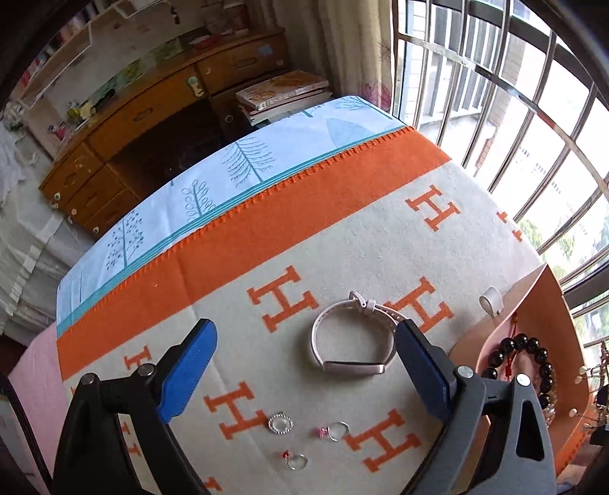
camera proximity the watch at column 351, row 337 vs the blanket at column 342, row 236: watch
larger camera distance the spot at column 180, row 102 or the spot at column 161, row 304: spot at column 180, row 102
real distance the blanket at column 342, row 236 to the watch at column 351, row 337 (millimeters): 91
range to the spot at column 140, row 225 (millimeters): 269
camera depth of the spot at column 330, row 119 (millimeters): 296
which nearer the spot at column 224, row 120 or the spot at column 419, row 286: spot at column 419, row 286
